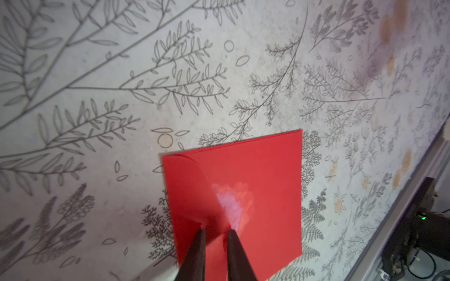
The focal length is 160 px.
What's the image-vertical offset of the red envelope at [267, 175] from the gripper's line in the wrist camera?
18 millimeters up
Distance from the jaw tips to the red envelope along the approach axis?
31 millimeters
